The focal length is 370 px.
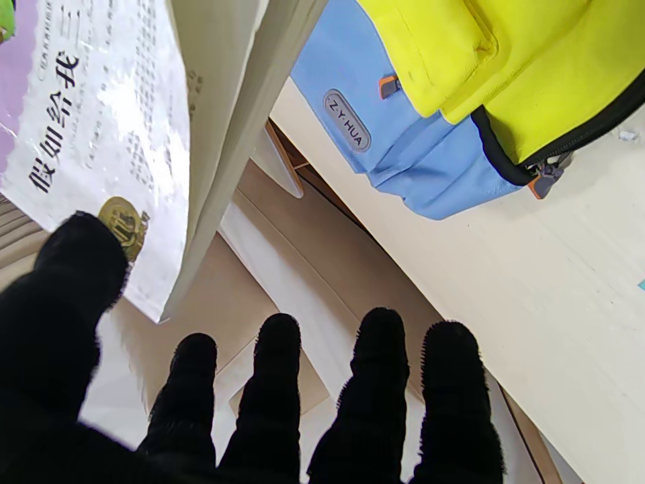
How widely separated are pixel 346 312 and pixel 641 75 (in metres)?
0.400

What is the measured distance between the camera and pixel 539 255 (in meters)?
0.328

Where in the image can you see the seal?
(125, 224)

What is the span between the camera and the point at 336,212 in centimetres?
61.4

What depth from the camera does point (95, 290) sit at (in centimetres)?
6.4

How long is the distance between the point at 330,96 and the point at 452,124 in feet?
0.445

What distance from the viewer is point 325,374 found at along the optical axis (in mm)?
490

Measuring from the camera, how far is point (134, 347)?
47.9 centimetres

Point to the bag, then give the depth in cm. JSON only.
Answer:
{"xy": [534, 73], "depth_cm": 21.5}

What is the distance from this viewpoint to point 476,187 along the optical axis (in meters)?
0.275

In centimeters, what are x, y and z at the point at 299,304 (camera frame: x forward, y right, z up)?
(53.1, -3.5, -9.0)

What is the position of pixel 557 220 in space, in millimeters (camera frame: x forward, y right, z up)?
(297, 170, 15)

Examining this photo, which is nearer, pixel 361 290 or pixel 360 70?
pixel 360 70

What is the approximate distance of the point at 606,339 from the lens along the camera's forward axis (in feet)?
1.023

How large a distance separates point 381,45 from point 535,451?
0.511m

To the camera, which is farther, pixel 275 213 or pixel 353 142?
pixel 275 213

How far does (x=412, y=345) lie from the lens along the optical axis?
513 mm

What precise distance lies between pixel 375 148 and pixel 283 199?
11.74 inches

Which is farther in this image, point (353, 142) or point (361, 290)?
point (361, 290)
